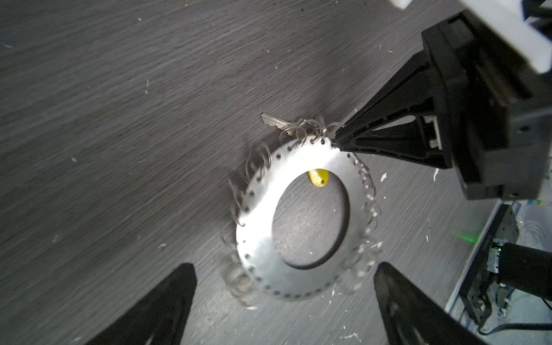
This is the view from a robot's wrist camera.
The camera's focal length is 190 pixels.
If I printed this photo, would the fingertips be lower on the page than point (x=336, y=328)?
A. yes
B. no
B
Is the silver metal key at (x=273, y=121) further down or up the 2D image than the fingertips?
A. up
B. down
A
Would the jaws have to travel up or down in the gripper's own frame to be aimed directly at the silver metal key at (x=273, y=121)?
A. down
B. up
B
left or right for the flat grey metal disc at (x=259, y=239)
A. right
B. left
B
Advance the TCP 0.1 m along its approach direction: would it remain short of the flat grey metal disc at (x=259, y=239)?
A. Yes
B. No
B
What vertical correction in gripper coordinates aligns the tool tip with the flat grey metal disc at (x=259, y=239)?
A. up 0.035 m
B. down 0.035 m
B
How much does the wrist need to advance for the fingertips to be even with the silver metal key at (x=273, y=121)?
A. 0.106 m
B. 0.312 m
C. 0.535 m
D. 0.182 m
A
